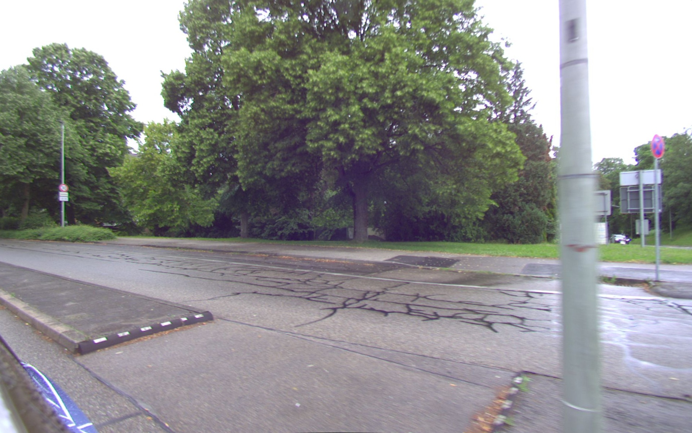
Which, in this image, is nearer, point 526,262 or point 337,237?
point 526,262

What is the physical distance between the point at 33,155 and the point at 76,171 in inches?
123

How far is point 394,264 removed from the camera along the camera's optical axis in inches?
500

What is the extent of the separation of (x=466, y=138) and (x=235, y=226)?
30.5m

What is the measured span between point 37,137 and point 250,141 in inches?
980

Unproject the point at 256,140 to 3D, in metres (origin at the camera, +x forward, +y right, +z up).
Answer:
(17.16, -4.00, 3.47)

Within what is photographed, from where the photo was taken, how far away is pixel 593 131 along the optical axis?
69.1 inches

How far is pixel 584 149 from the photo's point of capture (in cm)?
180

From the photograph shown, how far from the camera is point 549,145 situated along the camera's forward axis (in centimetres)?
2719

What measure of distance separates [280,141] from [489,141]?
9349mm

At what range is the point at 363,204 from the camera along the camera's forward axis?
743 inches

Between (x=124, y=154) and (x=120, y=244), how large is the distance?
17964 millimetres

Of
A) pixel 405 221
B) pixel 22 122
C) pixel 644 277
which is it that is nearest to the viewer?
pixel 644 277

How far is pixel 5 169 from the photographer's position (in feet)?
89.6

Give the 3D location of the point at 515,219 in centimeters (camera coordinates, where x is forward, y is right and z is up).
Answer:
(2380, 1156, -26)

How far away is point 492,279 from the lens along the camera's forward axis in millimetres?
9239

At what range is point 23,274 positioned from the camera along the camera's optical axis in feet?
29.3

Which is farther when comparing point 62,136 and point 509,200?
point 62,136

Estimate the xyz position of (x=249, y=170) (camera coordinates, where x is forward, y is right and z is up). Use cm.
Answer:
(1683, -424, 202)

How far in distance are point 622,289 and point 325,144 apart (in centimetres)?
917

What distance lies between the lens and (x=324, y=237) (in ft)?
108

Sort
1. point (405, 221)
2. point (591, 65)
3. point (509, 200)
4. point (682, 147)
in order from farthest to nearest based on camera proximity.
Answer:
1. point (682, 147)
2. point (405, 221)
3. point (509, 200)
4. point (591, 65)

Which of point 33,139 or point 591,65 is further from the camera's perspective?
point 33,139
